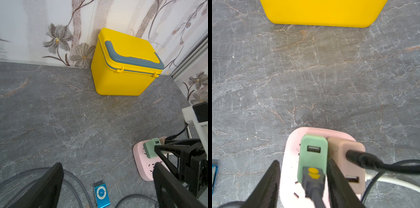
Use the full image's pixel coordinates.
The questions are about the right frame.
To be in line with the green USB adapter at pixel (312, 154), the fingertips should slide 0.8 cm right.
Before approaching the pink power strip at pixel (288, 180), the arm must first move 1.5 cm left and 5.3 cm down.
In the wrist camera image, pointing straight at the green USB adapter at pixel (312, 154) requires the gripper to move up.
